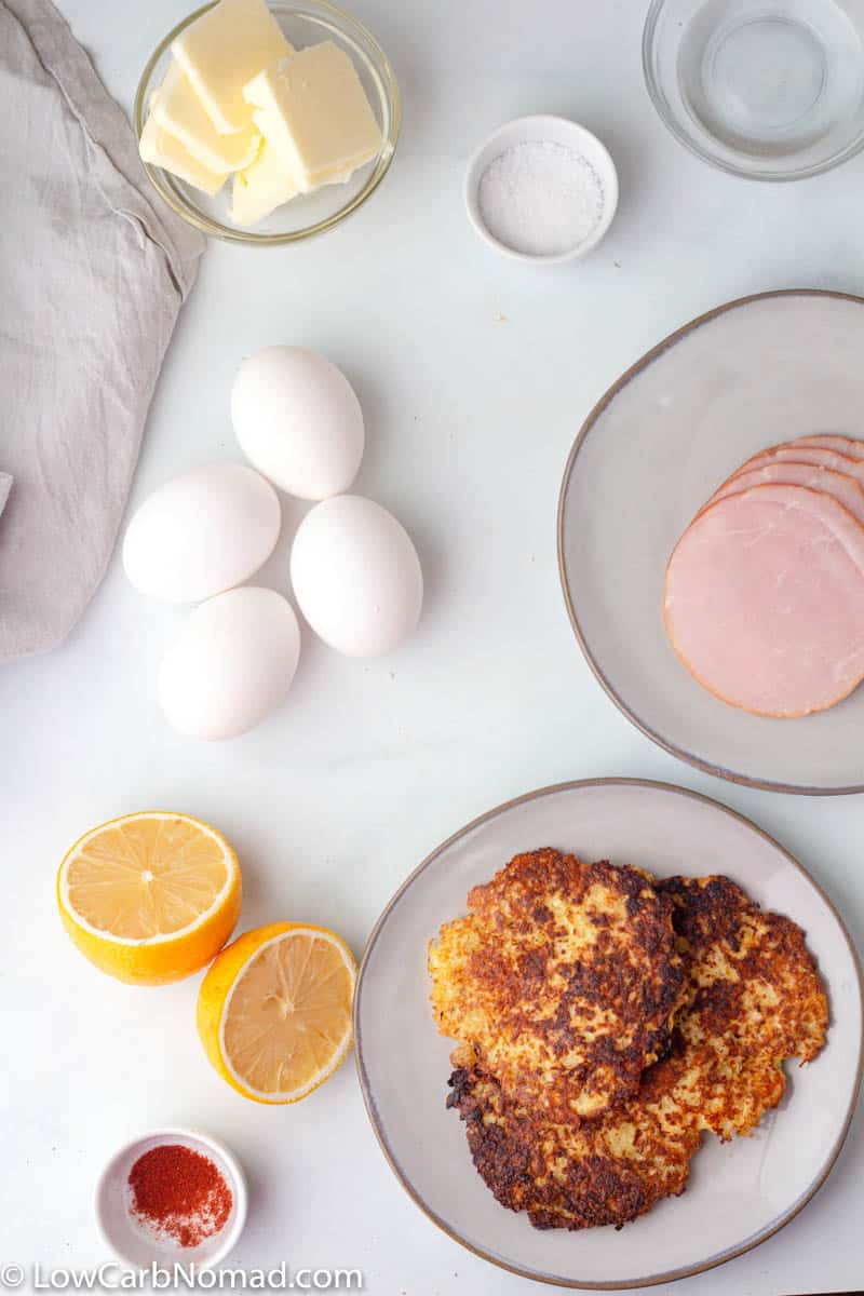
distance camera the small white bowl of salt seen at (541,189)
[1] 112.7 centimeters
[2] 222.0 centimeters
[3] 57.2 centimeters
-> [3] 57.2 centimeters
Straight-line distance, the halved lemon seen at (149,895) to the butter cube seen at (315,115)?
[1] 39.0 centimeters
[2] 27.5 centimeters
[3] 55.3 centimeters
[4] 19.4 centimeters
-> [2] 27.5 centimeters
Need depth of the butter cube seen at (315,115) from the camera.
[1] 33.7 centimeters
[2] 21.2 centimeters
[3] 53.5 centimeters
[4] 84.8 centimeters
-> [3] 53.5 centimeters
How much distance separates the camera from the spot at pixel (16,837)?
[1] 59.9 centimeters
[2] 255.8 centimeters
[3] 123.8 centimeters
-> [1] 59.9 centimeters
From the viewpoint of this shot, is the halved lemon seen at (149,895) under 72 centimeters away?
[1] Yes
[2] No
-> [1] Yes
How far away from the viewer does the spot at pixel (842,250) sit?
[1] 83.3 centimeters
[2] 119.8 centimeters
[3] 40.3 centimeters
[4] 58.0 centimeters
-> [4] 58.0 centimeters
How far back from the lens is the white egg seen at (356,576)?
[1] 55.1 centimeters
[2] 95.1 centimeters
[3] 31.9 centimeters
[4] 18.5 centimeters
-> [1] 55.1 centimeters
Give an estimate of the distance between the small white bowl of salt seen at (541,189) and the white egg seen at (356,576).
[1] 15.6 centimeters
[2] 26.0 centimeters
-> [1] 15.6 centimeters
